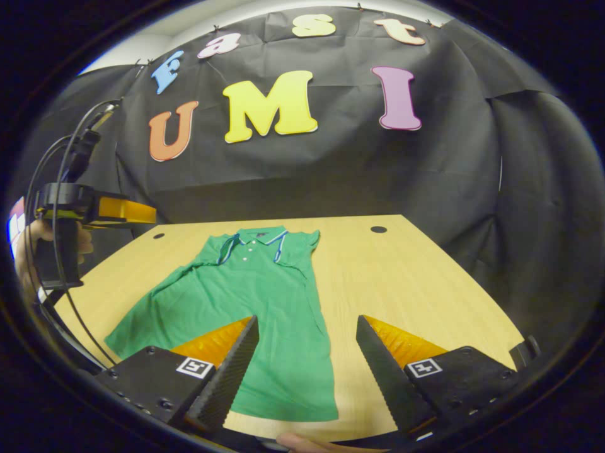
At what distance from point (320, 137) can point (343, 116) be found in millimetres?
119

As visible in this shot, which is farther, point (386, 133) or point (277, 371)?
point (386, 133)

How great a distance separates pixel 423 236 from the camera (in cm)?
54.1

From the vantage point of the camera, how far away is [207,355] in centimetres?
7.9

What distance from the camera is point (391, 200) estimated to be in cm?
69.6

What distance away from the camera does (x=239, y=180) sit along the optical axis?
704 mm

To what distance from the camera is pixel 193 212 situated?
76.8 cm

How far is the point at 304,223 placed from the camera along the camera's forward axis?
2.314 feet

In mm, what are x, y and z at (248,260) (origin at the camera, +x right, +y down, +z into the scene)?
(-136, 97, 490)

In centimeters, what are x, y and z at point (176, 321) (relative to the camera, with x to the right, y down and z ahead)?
(-24.9, 20.7, 29.6)

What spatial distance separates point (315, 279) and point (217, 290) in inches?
8.39

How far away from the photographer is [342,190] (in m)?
0.70

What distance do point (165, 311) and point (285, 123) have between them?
2.360ft

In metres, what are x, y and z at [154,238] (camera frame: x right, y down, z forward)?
(-0.609, 0.052, 0.667)

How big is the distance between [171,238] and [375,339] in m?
0.79

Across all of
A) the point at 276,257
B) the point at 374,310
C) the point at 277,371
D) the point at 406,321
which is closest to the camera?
the point at 277,371

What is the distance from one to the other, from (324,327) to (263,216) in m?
0.57

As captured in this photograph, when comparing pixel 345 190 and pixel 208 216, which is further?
pixel 208 216

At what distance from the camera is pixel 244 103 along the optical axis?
0.60 meters

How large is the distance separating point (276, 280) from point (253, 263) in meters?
0.10

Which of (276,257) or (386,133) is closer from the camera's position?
(276,257)

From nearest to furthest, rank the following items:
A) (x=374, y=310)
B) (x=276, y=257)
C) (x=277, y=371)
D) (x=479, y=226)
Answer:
(x=277, y=371)
(x=374, y=310)
(x=276, y=257)
(x=479, y=226)

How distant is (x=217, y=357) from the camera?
0.259 feet
